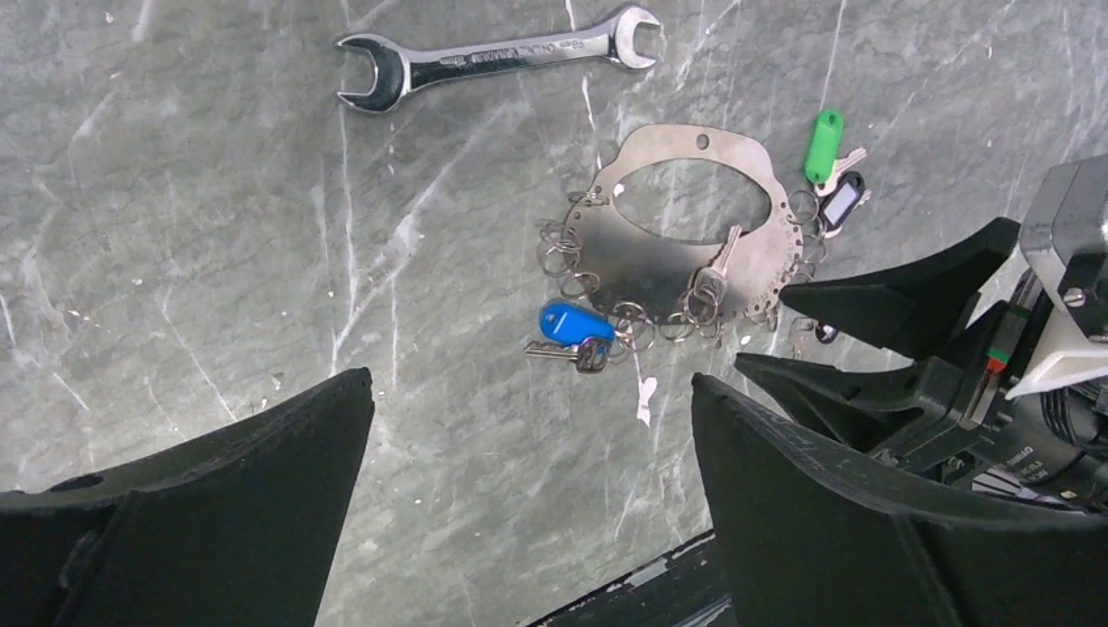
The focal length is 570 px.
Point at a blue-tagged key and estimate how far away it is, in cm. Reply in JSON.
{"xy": [572, 323], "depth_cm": 32.4}
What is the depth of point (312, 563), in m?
0.114
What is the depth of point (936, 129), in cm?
41.3
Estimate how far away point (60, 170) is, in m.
0.224
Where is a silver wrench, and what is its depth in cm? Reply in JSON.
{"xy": [497, 55], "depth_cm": 27.9}
